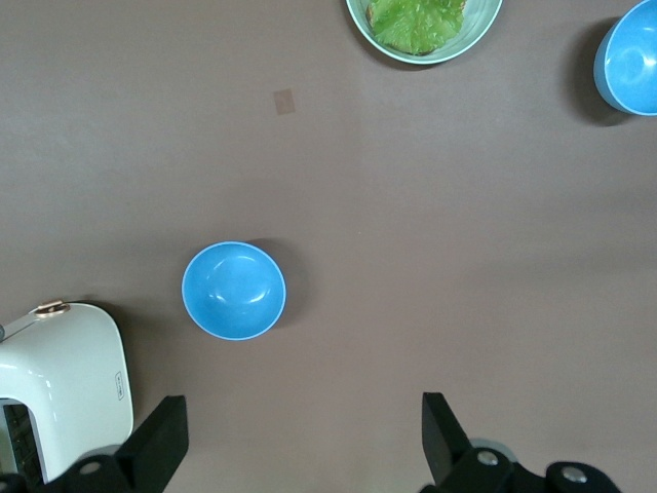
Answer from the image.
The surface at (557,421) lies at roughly 63.7cm from the camera.
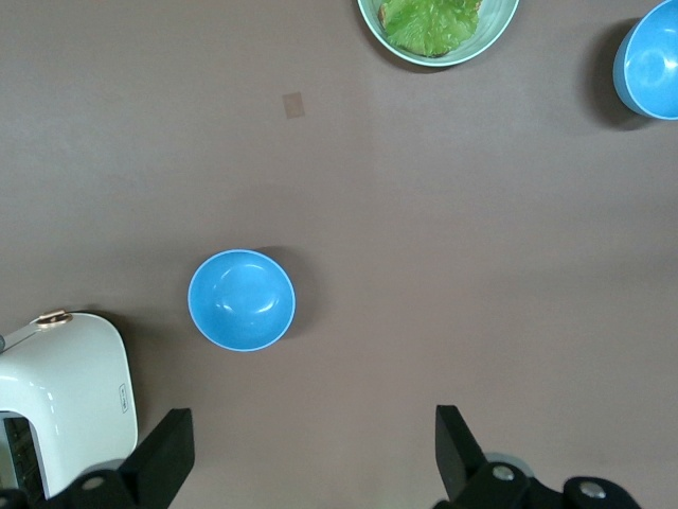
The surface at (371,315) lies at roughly 58.5cm from the camera.
